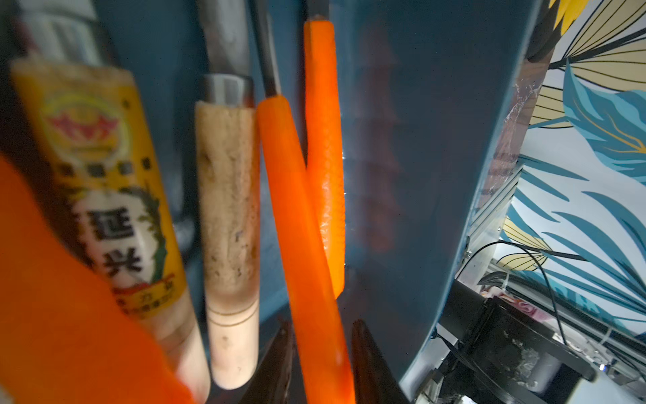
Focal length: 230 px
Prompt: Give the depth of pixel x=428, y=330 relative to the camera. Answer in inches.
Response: Roughly 5.5in

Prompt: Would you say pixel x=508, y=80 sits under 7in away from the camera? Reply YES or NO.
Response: YES

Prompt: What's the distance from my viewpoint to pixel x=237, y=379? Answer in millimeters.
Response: Roughly 115mm

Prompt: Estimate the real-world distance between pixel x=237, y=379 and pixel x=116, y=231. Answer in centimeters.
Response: Roughly 9.5cm

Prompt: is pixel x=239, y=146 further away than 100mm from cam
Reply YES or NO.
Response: NO

